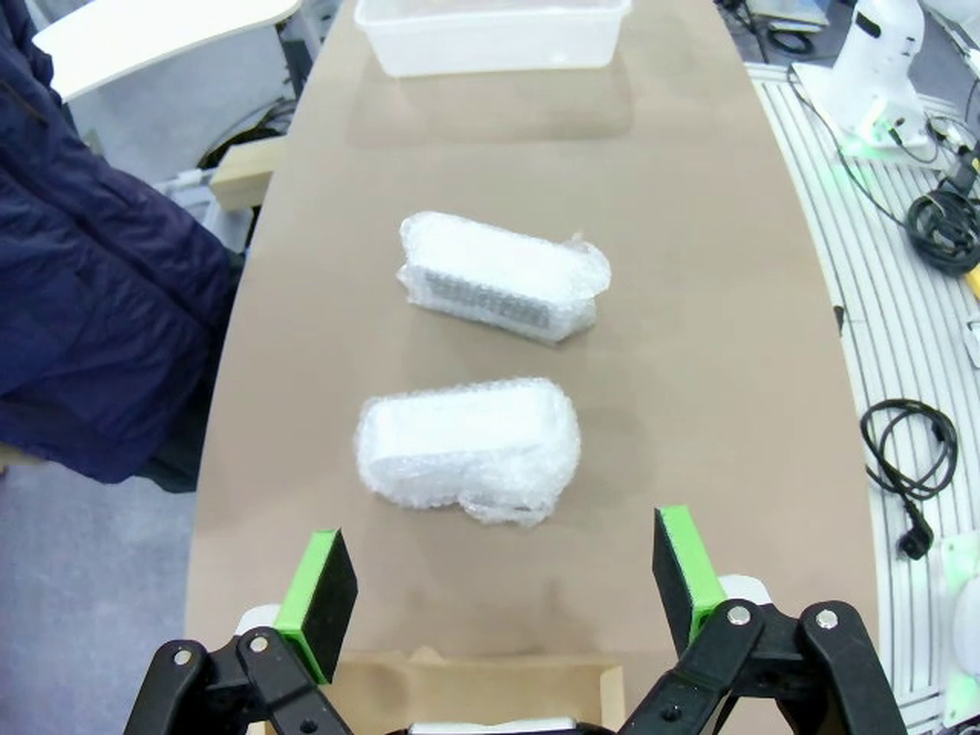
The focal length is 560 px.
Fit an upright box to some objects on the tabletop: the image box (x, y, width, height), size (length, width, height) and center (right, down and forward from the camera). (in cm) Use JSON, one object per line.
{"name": "bubble wrapped package", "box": [355, 378, 225, 149], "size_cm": [15.0, 9.1, 8.5], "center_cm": [-1.4, 6.8, 40.3]}
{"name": "bubble wrapped package", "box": [398, 211, 213, 132], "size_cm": [16.9, 6.4, 8.0], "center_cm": [1.1, -6.9, 46.3]}

